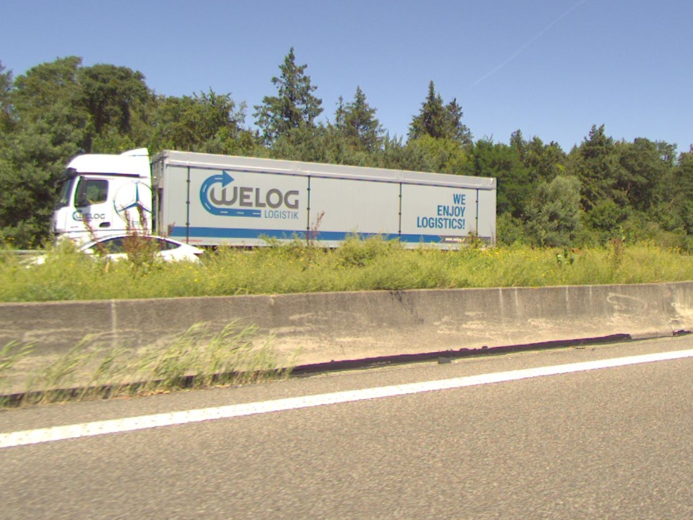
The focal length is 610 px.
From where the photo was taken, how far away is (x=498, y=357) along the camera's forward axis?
7066 mm

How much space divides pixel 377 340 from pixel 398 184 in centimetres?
1635

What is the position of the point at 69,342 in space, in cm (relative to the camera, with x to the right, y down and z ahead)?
(-242, 69, 543)

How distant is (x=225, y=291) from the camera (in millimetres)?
6486

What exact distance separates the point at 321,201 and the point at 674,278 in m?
13.1

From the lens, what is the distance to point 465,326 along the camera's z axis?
7.96 metres

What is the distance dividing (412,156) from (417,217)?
30102mm

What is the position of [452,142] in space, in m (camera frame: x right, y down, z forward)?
(12.97, -13.78, 73.17)

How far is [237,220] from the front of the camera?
20.1 metres

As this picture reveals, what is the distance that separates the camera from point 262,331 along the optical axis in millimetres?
6511

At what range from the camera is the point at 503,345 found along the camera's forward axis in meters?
7.99

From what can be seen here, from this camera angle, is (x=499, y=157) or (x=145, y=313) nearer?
(x=145, y=313)

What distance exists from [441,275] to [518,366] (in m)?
1.94

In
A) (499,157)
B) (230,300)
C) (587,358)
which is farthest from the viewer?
(499,157)

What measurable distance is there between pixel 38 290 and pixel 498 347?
5.34 meters

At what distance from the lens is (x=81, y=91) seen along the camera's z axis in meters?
48.7

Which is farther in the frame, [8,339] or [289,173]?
[289,173]

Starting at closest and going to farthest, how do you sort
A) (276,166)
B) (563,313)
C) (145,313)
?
1. (145,313)
2. (563,313)
3. (276,166)

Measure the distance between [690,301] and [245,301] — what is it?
8.32 meters

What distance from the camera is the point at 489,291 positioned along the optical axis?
326 inches

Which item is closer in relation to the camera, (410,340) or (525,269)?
(410,340)

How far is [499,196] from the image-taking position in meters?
25.5

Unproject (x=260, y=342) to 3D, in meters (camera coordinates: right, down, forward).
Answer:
(-0.87, 0.81, 6.30)
